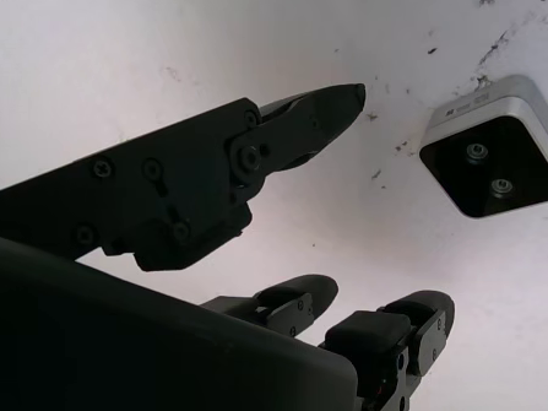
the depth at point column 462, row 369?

336 millimetres.

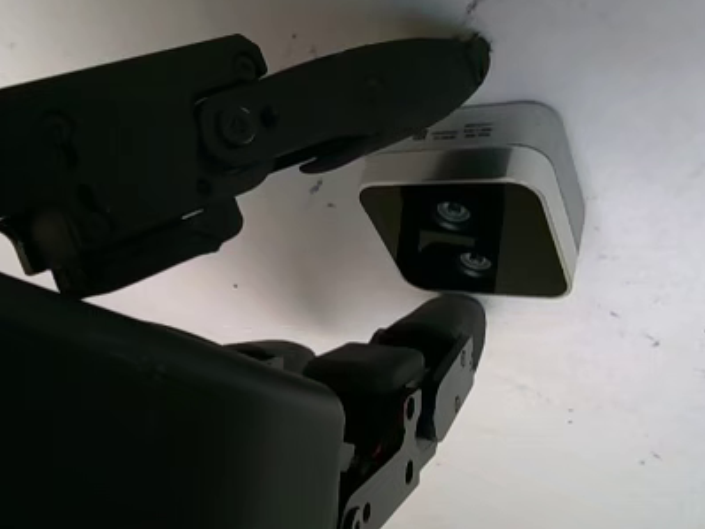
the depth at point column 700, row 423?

238 millimetres.

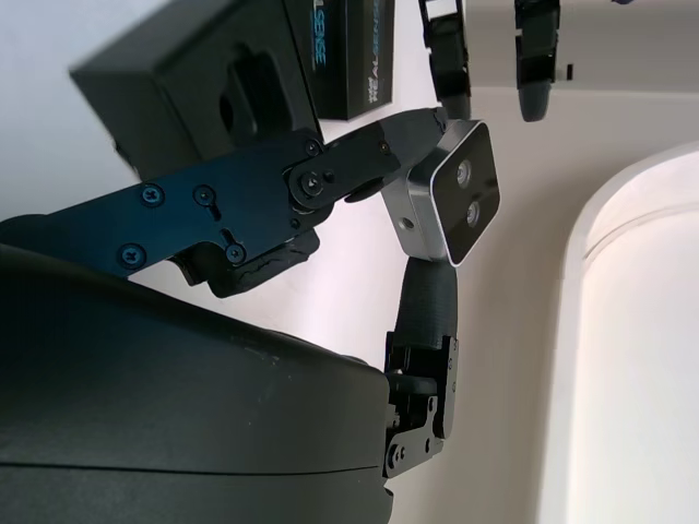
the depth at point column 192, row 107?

149 millimetres.

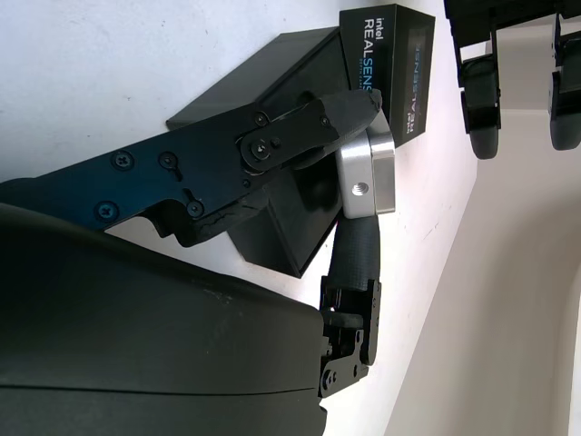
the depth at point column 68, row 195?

65 millimetres.

